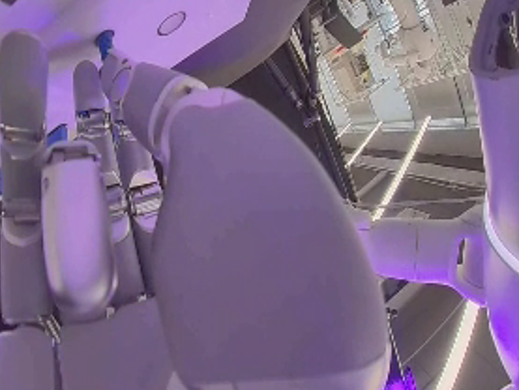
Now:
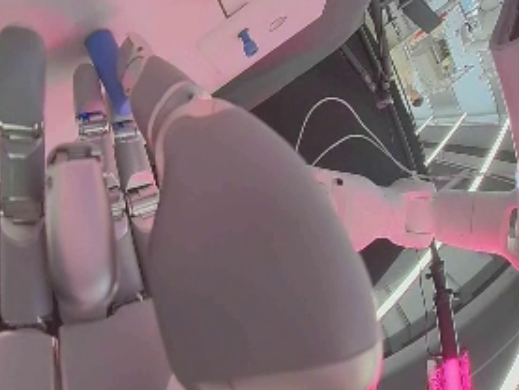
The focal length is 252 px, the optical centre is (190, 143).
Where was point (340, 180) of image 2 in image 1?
hidden
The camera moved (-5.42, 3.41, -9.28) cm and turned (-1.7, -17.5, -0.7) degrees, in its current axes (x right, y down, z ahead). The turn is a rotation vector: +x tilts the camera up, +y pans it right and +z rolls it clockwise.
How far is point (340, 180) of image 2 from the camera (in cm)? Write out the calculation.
Match in image 1: hidden, so can't triangulate
Estimated depth ≈ 37.4 cm
